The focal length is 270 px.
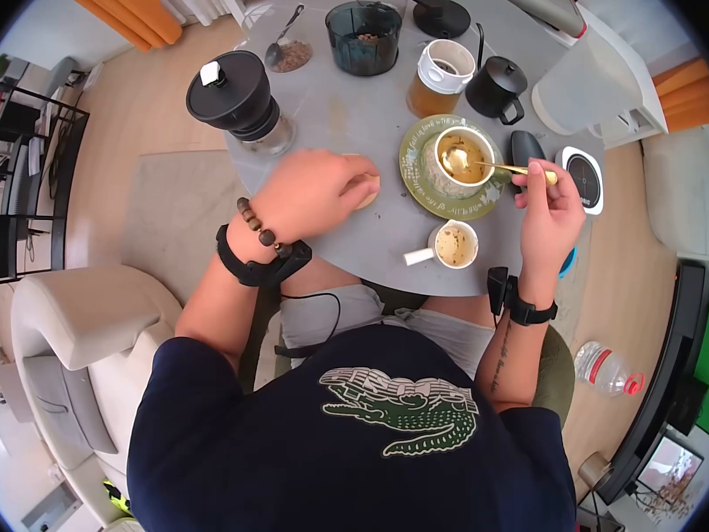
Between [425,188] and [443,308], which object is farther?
[443,308]

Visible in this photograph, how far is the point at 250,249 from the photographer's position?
257 millimetres

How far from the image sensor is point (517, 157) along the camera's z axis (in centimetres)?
34.6

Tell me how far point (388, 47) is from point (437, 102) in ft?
0.462

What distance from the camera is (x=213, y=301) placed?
28.6 cm

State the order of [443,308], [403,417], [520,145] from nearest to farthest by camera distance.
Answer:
1. [403,417]
2. [520,145]
3. [443,308]

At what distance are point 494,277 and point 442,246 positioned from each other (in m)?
0.090

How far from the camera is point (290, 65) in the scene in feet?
1.198

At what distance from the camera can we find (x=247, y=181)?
40.9 cm

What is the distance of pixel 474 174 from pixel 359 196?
0.605 feet

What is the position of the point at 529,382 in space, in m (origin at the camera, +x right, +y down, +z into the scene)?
(0.268, 0.172, 0.322)

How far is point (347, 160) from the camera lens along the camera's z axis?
26.6cm

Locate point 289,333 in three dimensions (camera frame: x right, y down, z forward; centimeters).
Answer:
(-14.0, 14.6, 56.3)

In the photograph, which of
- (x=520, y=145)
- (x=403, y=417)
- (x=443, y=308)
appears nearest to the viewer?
(x=403, y=417)

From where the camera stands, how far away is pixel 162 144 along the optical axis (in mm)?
990

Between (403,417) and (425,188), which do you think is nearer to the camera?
(403,417)

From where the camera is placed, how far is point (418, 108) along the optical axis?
14.40 inches

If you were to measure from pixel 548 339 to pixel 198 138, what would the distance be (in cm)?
149.5

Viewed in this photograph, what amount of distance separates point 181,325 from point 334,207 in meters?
0.251

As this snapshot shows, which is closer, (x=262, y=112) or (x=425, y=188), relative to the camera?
(x=262, y=112)

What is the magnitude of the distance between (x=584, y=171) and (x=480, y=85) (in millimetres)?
239

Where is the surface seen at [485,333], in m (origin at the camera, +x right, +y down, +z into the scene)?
(0.272, 0.136, 0.506)

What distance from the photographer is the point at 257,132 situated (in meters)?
0.306
